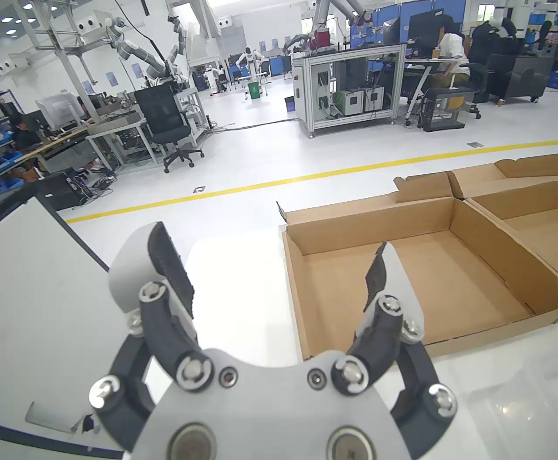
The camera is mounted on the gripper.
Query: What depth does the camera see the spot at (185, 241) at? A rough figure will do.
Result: Approx. 1.7m.
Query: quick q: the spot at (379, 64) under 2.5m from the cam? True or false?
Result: False.
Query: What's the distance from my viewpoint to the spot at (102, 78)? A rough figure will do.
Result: Approx. 3.7m.
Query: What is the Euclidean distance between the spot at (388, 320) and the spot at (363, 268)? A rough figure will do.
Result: Approx. 0.3m.
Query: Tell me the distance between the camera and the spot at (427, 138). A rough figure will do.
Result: Approx. 2.4m.
